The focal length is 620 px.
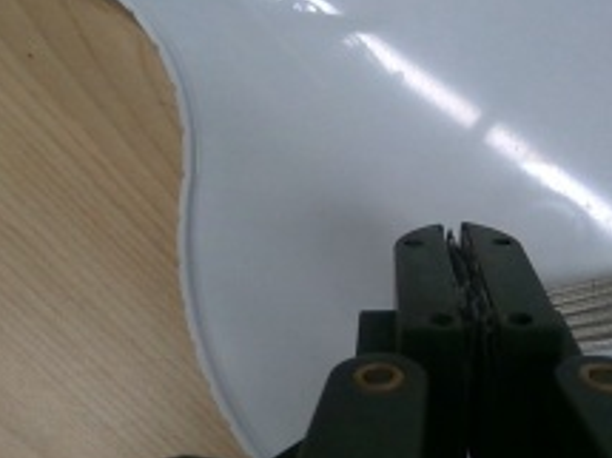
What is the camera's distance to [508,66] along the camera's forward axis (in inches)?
5.54

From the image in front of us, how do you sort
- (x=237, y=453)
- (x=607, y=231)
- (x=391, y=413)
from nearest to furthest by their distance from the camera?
1. (x=391, y=413)
2. (x=607, y=231)
3. (x=237, y=453)

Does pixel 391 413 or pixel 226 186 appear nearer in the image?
pixel 391 413

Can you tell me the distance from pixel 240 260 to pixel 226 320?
0.015 meters

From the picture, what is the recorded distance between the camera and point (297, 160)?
0.150 m

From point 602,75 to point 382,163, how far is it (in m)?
0.055

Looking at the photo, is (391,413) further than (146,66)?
No

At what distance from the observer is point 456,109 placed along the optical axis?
0.471 feet

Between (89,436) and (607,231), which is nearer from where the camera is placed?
(607,231)

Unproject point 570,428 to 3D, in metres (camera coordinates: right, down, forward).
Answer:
(0.028, 0.021, 0.063)

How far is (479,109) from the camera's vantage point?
14.2 cm

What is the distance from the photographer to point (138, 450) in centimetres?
16.8

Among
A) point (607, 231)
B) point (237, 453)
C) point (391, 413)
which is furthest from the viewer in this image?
point (237, 453)

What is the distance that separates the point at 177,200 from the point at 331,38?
0.186ft

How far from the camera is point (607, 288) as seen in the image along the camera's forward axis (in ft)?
0.438

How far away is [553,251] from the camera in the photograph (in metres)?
0.137

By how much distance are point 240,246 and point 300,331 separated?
25mm

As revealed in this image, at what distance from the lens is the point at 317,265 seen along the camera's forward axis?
0.149 meters

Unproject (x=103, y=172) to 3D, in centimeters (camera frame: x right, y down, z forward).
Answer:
(-5.1, -1.5, 17.0)

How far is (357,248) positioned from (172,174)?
0.053 metres

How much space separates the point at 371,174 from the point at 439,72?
0.029 meters

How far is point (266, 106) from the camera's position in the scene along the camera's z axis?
0.497ft

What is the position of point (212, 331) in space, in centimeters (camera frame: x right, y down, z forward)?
(-2.2, 2.4, 15.1)
